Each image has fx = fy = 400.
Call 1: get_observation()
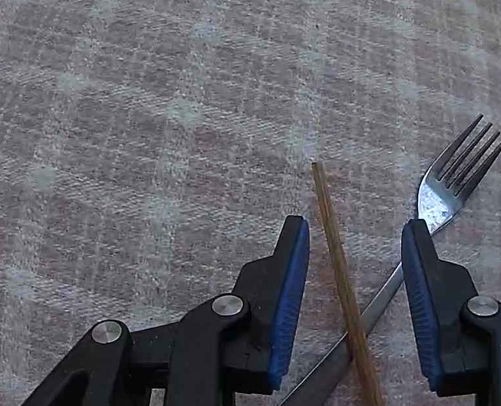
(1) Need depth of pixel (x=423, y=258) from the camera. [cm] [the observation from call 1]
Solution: about 9.5 centimeters
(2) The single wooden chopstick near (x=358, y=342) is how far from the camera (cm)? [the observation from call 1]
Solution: about 14.3 centimeters
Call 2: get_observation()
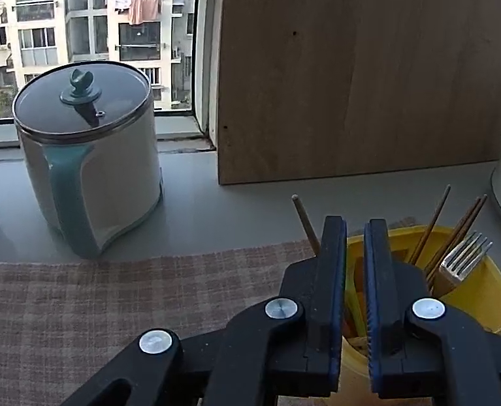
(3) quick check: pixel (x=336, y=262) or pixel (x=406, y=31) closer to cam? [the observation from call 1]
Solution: pixel (x=336, y=262)
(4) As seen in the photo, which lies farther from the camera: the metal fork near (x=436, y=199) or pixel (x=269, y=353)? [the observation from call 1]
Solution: the metal fork near (x=436, y=199)
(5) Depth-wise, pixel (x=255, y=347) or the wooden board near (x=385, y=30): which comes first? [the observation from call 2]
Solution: pixel (x=255, y=347)
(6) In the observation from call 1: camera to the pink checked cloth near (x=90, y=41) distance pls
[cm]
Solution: about 15.1 centimeters
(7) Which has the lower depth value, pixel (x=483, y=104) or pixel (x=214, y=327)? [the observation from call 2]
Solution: pixel (x=214, y=327)
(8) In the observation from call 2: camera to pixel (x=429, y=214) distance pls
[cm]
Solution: about 51.8 centimeters
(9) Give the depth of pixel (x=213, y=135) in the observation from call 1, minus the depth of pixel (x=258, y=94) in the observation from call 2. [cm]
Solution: -32.8 centimeters
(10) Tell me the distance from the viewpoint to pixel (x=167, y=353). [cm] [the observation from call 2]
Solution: about 7.5 centimeters
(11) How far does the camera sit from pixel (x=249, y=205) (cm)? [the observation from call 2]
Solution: about 52.0 centimeters
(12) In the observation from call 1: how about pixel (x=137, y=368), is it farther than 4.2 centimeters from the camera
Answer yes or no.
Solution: yes
